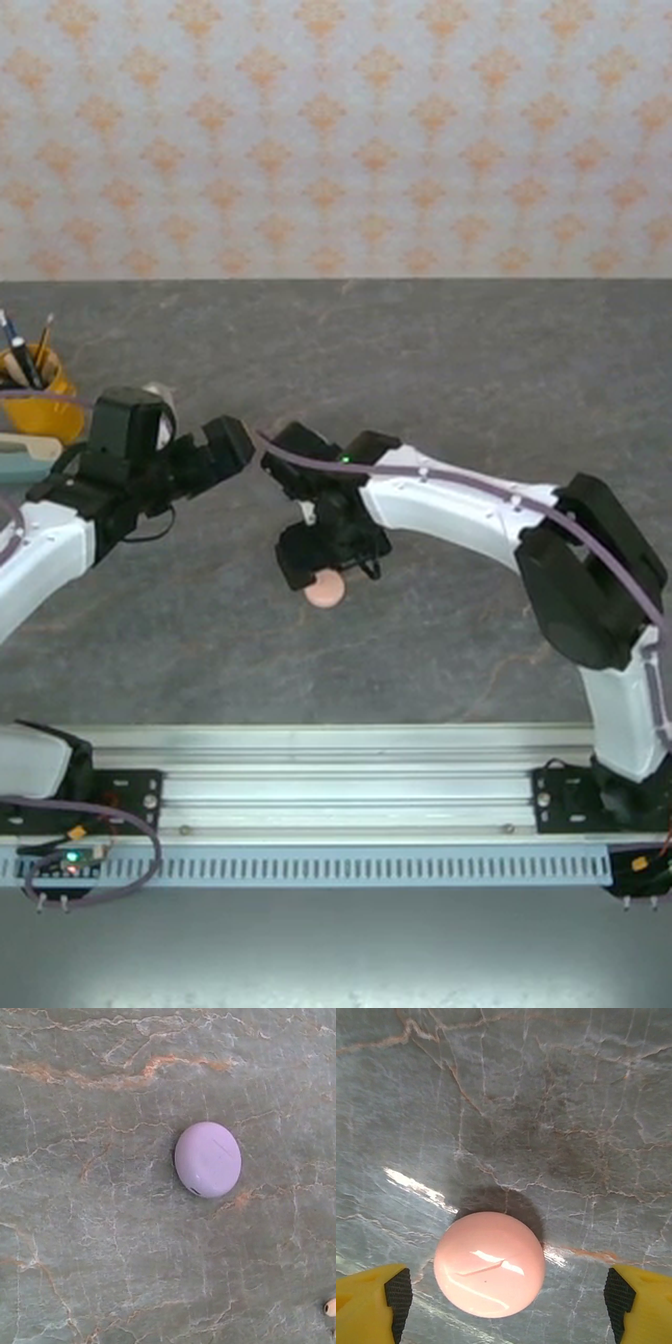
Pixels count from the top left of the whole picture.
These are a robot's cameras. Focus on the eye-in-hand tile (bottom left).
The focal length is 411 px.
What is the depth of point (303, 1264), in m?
0.328
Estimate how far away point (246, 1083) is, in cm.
31.8
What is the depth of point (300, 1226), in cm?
33.2
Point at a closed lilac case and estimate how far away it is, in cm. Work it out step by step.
Position in the image: (207, 1159)
Endpoints: (207, 1122), (207, 1197)
Size in the image = 1197 - 1122 = 75 px
Physical size: about 4.9 cm
Distance from the camera = focal length * physical size / size in the image = 411 * 4.9 / 75 = 26.9 cm
